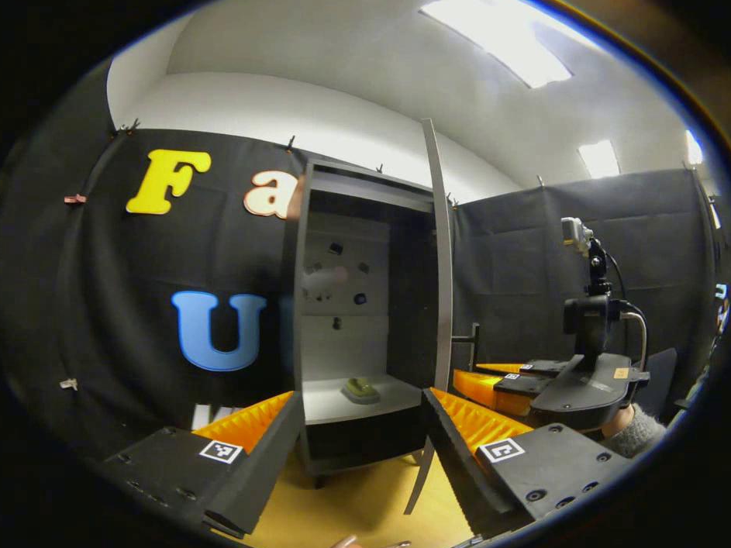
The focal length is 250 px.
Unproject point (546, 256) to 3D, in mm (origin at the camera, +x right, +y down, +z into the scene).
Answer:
(907, -103, 1007)

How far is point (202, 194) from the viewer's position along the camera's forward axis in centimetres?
74.0

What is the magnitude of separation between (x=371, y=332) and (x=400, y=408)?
0.353 metres

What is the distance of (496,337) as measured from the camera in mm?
1194

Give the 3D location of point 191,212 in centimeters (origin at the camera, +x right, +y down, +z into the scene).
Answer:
(-62.7, -25.4, 71.1)

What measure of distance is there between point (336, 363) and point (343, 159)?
3.678 feet

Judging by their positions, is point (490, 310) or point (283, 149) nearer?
point (283, 149)

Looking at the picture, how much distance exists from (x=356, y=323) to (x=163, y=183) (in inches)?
37.32

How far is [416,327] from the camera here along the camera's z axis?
2.367 ft

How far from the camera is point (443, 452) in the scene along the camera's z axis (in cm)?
8.6

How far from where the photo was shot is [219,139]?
0.786 m

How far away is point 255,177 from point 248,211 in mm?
180

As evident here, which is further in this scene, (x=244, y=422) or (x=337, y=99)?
(x=337, y=99)

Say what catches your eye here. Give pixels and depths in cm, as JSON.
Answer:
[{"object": "shelf", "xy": [331, 404], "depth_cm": 52.8}]

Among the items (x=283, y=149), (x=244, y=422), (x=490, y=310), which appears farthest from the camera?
(x=490, y=310)

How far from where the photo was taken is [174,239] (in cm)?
66.9

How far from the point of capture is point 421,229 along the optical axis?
0.745m

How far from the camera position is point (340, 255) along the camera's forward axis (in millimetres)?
824
